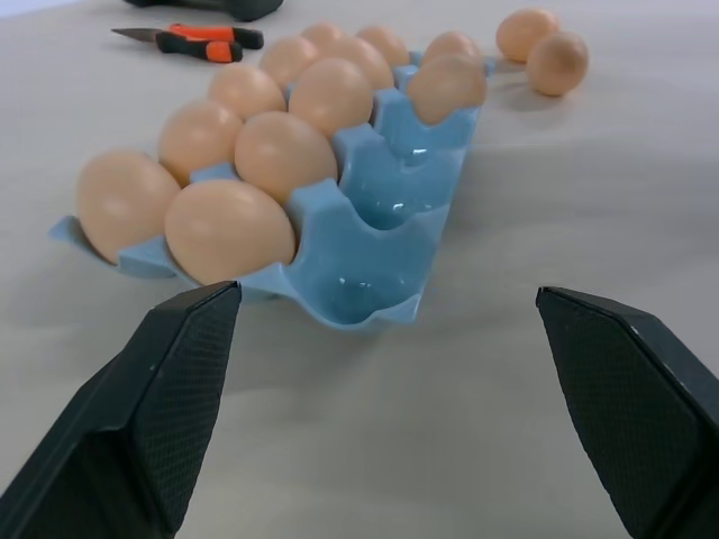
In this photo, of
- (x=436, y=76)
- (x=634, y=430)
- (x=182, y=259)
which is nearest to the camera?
(x=634, y=430)

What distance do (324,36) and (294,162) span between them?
150 mm

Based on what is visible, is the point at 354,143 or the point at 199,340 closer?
the point at 199,340

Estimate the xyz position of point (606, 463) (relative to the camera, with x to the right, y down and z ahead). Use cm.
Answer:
(4.3, 3.3, 7.6)

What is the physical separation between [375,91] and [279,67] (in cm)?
5.6

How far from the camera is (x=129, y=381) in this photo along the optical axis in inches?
2.41

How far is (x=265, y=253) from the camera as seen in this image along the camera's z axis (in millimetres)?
164

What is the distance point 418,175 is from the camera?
0.21 m

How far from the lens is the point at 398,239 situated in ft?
0.56

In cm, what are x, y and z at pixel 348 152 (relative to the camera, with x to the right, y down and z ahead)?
(-0.4, -5.1, 19.0)

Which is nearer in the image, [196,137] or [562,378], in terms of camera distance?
[562,378]

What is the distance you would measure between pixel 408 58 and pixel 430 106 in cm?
6.1

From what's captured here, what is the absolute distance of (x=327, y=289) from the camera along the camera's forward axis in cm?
16.4

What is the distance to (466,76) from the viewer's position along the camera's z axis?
243 mm

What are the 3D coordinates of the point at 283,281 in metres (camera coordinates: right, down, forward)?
(-0.025, 0.003, 0.150)

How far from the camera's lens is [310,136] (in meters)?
0.18

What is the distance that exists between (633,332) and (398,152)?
0.18 meters

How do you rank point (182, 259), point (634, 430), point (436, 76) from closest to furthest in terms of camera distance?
1. point (634, 430)
2. point (182, 259)
3. point (436, 76)

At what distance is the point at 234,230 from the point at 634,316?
12.8 cm

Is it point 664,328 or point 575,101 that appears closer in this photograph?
point 664,328

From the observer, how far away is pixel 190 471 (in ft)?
0.24

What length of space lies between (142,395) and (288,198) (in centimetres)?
12.7

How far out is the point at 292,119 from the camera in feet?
0.60
